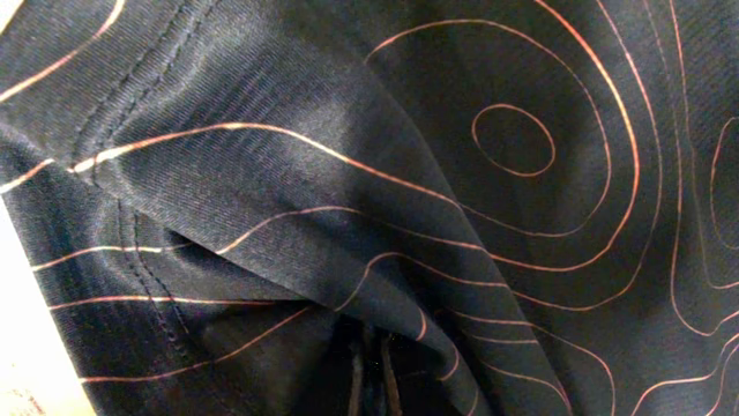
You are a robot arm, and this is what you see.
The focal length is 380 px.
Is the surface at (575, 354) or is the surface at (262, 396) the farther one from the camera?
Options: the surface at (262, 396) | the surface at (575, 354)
the surface at (575, 354)

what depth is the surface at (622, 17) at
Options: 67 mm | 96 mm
96 mm

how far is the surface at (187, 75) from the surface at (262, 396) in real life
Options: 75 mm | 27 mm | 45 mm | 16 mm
75 mm

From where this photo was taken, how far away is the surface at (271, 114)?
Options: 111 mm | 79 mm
79 mm

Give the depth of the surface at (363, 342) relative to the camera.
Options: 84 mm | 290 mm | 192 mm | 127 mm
84 mm

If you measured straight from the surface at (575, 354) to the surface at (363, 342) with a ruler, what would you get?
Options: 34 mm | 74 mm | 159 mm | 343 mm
74 mm

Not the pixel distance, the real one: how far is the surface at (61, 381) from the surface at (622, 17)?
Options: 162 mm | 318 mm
162 mm

